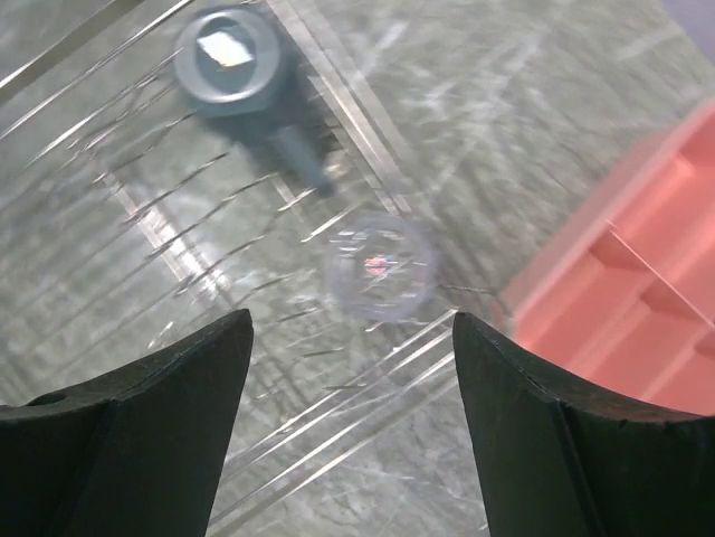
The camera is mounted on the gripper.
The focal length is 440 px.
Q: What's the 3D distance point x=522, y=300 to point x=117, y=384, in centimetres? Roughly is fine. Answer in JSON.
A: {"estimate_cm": 28}
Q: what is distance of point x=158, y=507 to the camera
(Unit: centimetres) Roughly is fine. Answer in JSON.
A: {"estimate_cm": 8}
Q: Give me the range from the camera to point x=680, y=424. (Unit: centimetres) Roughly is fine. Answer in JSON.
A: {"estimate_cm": 4}
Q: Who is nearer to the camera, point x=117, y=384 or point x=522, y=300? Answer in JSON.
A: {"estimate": "point x=117, y=384"}
